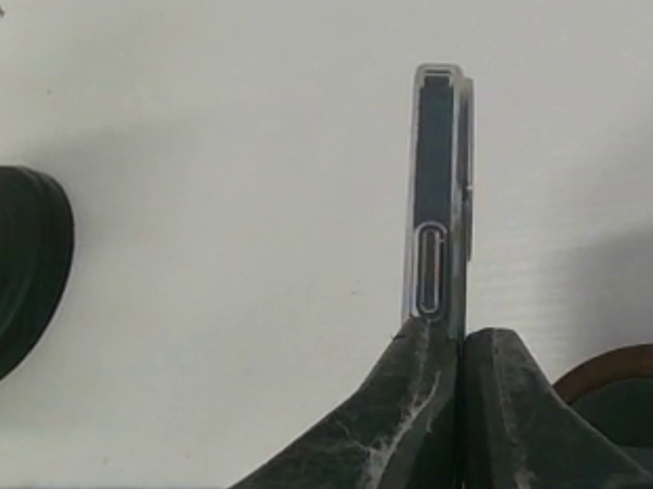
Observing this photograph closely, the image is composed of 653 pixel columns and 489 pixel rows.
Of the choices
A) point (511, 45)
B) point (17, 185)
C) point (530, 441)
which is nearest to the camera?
point (530, 441)

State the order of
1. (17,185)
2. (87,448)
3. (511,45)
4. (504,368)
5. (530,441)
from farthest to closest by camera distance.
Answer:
1. (17,185)
2. (87,448)
3. (511,45)
4. (504,368)
5. (530,441)

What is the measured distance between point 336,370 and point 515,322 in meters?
0.07

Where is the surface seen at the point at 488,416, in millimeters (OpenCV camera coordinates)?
(19, 20, 103)

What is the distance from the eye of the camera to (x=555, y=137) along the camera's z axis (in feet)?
1.00

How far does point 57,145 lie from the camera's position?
18.84 inches

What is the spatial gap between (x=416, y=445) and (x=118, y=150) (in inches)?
14.72

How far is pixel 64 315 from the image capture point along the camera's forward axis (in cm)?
42.9

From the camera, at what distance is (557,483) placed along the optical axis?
3.19 inches

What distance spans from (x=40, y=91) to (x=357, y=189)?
0.23 m

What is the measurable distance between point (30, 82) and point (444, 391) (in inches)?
17.49

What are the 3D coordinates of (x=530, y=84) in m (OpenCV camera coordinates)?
(0.074, -0.057, 0.318)

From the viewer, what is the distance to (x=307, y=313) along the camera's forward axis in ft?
1.13

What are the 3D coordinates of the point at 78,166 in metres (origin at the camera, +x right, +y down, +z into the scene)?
(-0.117, -0.038, 0.462)

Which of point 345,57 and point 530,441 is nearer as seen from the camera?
point 530,441

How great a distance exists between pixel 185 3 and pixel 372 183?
16.7 centimetres

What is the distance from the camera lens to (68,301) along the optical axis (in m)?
0.43

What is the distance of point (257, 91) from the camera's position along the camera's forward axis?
0.40 meters

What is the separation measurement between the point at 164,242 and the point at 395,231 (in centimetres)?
11.9

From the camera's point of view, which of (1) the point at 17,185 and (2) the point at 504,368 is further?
(1) the point at 17,185

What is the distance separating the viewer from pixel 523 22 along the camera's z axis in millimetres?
330

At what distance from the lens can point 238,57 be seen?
0.42 meters

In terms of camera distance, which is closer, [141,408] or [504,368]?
[504,368]
